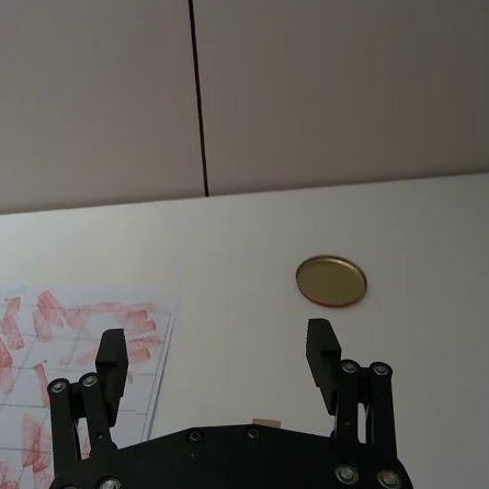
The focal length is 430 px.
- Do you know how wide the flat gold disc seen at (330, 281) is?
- The flat gold disc seen at (330, 281): about 2.5 inches.
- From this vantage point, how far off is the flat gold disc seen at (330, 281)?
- I'd estimate 15.9 inches.
